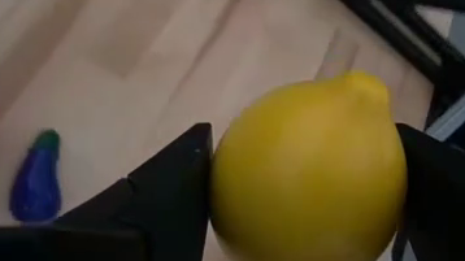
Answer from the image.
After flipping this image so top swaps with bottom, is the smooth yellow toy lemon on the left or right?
right
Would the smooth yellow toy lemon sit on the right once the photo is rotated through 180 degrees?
no
